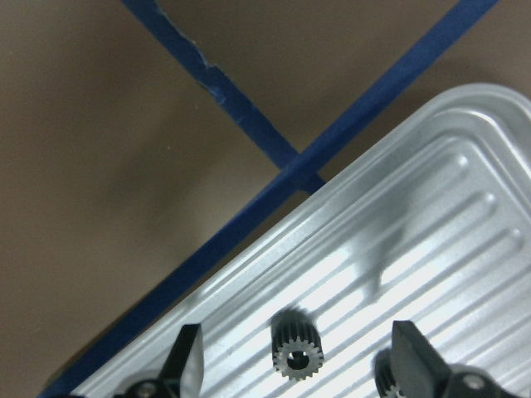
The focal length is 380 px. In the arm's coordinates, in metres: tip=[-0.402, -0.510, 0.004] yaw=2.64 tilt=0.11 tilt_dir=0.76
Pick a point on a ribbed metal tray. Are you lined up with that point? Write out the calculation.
Ribbed metal tray: pixel (431, 208)
Spot straight below the gripper: (296, 340)
Offset right in the image: about 0.054 m
Offset up in the image: about 0.055 m
Image right, in the arm's axes = (cos(yaw), sin(yaw)) = (cos(2.64), sin(2.64)) = (-0.877, 0.481)
Image up, in the arm's axes = (-sin(yaw), cos(yaw)) = (-0.481, -0.877)
Move = offset right * image right + offset up * image up = 0.054 * (-0.877, 0.481) + 0.055 * (-0.481, -0.877) = (-0.074, -0.022) m
Target = tip + move = (-0.402, -0.510) + (-0.074, -0.022) = (-0.476, -0.532) m
Length of the move = sqrt((-0.074)^2 + (-0.022)^2) = 0.077 m
Lined up (within 0.02 m)? 0.077 >= 0.02, so no
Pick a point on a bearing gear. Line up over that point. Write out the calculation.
Bearing gear: pixel (296, 352)
Spot straight below the gripper: (296, 340)
Offset right in the image: about 0.000 m
Offset up in the image: about -0.006 m
Image right, in the arm's axes = (cos(yaw), sin(yaw)) = (cos(2.64), sin(2.64)) = (-0.877, 0.481)
Image up, in the arm's axes = (-sin(yaw), cos(yaw)) = (-0.481, -0.877)
Move = offset right * image right + offset up * image up = 0.000 * (-0.877, 0.481) + (-0.006) * (-0.481, -0.877) = (0.003, 0.005) m
Target = tip + move = (-0.402, -0.510) + (0.003, 0.005) = (-0.399, -0.505) m
Length of the move = sqrt(0.003^2 + 0.005^2) = 0.006 m
Lined up before moving (within 0.02 m)? 0.006 < 0.02, so yes
